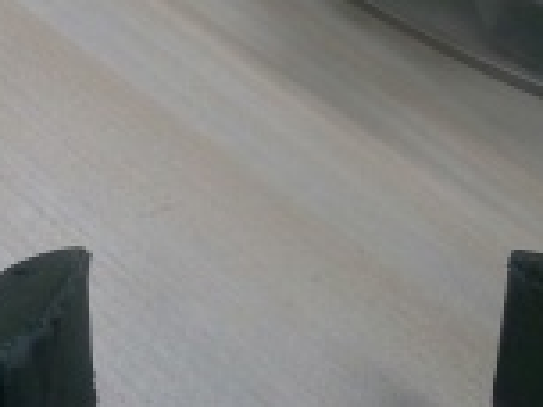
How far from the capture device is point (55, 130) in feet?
0.49

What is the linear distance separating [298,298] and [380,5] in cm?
7.1

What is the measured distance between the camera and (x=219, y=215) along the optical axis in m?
0.14

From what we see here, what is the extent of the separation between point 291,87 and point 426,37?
34 millimetres

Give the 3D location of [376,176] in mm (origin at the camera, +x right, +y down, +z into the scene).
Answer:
(19, -5, 147)

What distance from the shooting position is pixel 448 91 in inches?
6.38

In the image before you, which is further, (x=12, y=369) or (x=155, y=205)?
(x=155, y=205)

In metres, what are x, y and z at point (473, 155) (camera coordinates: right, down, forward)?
(0.038, -0.009, 0.152)

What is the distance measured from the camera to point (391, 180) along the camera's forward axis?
0.483 ft

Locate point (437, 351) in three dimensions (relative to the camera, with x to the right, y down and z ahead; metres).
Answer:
(0.027, 0.024, 0.127)

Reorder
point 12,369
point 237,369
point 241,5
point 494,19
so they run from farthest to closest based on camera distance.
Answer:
point 241,5, point 494,19, point 237,369, point 12,369

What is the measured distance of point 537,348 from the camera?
0.09 m

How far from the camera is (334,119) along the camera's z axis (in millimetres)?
155

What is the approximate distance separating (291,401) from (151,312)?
2.7cm

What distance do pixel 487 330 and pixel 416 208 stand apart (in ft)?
0.09

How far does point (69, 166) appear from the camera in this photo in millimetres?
144

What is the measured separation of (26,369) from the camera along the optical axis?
0.07m

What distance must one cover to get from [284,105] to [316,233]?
0.03 meters

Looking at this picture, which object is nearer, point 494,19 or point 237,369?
point 237,369

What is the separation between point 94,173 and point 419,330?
0.07 m

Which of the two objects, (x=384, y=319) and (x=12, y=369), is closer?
(x=12, y=369)

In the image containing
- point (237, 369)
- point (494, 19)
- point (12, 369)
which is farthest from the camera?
point (494, 19)

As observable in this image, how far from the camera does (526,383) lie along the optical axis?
8.9 centimetres
